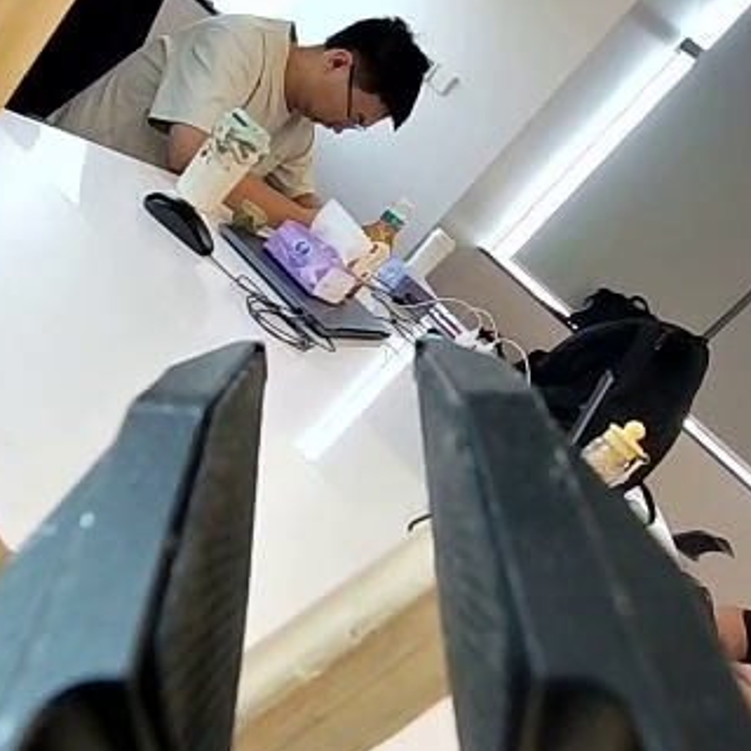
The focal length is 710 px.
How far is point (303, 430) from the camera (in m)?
0.70
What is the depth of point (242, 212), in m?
1.11
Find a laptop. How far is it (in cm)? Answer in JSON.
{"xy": [336, 322], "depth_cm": 102.3}
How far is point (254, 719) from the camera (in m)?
0.12
